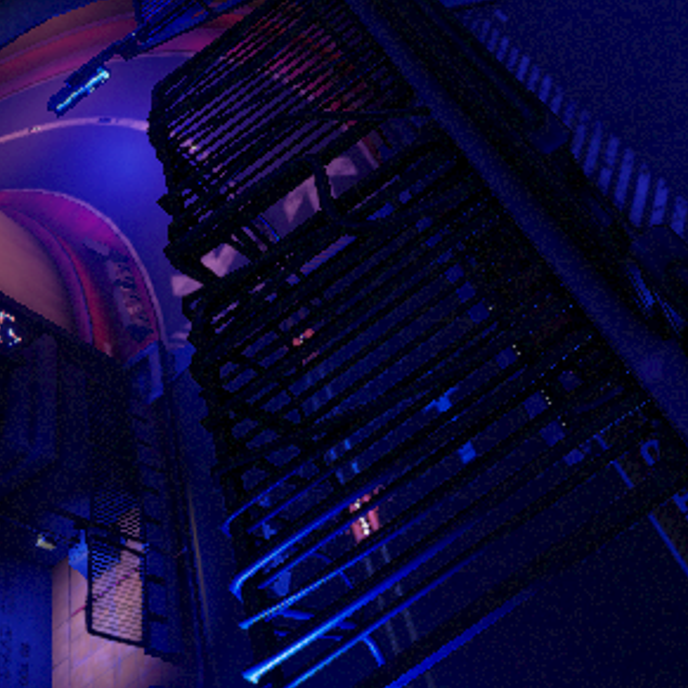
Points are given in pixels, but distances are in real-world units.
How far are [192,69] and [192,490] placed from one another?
1740 centimetres

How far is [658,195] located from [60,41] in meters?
51.5

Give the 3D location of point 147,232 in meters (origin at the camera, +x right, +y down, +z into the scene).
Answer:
(-7.93, -4.84, 32.21)

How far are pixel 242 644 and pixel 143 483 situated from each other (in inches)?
212

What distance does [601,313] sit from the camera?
10.6 feet

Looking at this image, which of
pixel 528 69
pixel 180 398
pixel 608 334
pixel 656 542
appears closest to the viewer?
pixel 608 334

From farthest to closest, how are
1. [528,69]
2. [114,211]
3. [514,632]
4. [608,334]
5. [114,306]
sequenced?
[114,211] → [114,306] → [514,632] → [528,69] → [608,334]

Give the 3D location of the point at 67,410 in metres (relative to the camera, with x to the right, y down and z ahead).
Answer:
(-7.71, 1.59, 23.59)

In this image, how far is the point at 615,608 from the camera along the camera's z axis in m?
15.4

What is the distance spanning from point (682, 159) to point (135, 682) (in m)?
20.9

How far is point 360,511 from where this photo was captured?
4.00 meters

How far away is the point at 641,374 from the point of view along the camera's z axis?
3.00 meters

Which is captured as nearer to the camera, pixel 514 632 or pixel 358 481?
pixel 358 481

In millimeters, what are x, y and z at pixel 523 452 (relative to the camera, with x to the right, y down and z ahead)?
(4249, 2389, 17929)

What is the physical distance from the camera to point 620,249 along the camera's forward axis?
2369 millimetres

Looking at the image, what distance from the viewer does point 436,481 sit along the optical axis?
18970 millimetres

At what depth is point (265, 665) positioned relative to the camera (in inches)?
151

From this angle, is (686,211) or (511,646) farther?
(511,646)

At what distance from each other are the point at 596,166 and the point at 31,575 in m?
23.9

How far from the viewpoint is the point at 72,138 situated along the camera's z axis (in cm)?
4154

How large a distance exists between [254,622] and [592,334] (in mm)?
2137

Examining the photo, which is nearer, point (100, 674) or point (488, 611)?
point (488, 611)

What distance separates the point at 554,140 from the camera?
7.06 feet
